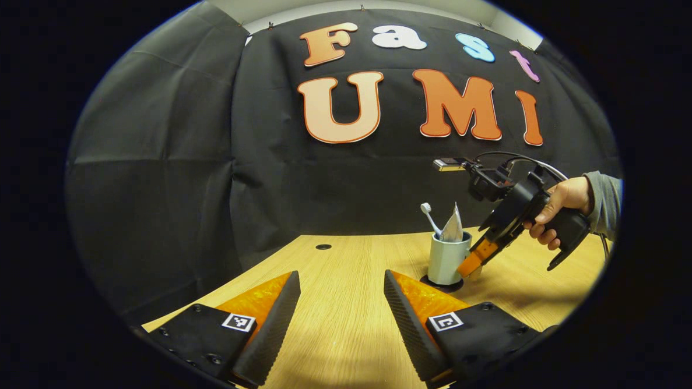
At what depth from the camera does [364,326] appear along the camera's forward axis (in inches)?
8.32

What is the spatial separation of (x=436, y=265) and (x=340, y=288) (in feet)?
0.66

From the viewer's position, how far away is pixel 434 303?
0.08m

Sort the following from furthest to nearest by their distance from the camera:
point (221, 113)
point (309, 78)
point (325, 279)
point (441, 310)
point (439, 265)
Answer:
point (309, 78) → point (221, 113) → point (325, 279) → point (439, 265) → point (441, 310)

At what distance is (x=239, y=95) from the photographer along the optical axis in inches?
21.08

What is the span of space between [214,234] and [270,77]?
2.423 feet

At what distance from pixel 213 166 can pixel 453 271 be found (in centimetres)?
72.9

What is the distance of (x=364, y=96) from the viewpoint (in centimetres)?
58.3

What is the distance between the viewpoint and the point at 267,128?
0.63 m

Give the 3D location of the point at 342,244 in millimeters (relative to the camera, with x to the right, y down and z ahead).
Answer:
(-11, 196, 626)

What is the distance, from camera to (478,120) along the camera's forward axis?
1.757 ft

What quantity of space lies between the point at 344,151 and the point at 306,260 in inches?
16.95

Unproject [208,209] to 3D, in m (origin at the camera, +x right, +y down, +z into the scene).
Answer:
(-0.434, 0.055, 0.473)

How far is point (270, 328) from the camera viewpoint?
0.06 m

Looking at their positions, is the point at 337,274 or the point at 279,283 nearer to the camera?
the point at 279,283

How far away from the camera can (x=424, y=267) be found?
401mm

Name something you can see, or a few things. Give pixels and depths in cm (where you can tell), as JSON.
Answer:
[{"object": "toothpaste tube", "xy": [452, 226], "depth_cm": 30.9}, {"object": "dark round coaster", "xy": [451, 287], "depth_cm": 29.0}, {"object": "toothbrush", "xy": [426, 211]}]
